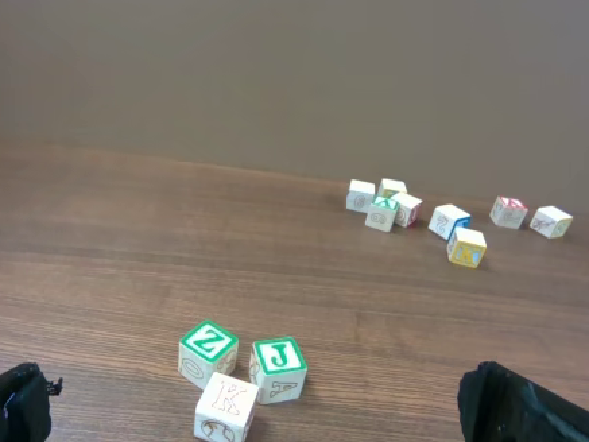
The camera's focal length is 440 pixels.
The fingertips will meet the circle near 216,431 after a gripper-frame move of 3 centimetres left, 14 centimetres down and 11 centimetres forward.
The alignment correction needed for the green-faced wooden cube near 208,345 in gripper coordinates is 4 centimetres left and 12 centimetres down.
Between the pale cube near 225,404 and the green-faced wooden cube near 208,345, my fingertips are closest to the pale cube.
